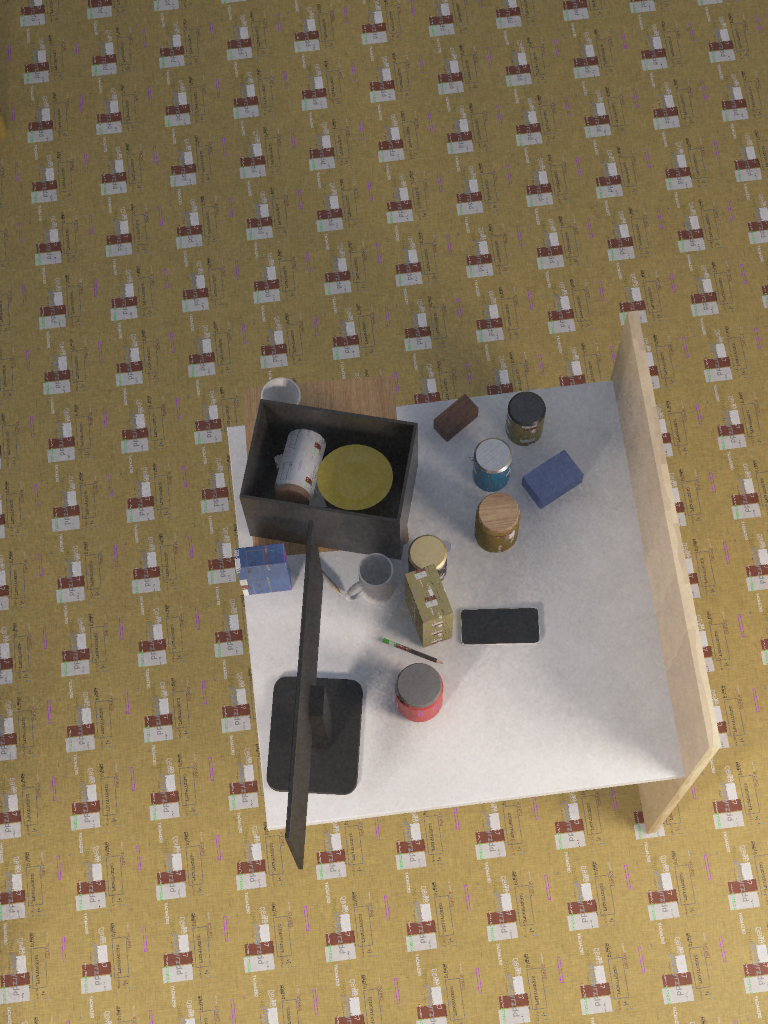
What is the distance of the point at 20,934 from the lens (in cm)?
380.6

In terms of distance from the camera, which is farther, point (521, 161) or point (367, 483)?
point (521, 161)

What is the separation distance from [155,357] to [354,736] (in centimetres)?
133.3

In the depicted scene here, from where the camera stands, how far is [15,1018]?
3747mm

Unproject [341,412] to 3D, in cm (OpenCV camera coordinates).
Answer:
(-8.0, -18.6, 330.6)

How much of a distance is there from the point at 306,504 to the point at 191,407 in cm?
96.5

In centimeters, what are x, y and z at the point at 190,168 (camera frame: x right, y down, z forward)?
(-48.6, -86.3, 443.4)

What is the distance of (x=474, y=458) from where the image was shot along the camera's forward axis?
11.128 feet

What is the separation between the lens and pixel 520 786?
328.4 centimetres

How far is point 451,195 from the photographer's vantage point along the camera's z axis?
4394 millimetres

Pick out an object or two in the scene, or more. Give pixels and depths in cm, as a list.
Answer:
- jar (299, 466): 332.6 cm

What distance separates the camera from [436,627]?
128.88 inches

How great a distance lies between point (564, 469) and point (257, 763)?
101.9cm

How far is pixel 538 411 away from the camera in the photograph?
3.419 meters

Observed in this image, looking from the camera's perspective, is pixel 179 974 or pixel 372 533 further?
pixel 179 974

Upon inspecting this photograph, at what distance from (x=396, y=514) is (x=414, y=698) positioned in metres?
0.416

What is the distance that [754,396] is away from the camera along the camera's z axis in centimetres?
419.5

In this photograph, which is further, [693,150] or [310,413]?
[693,150]
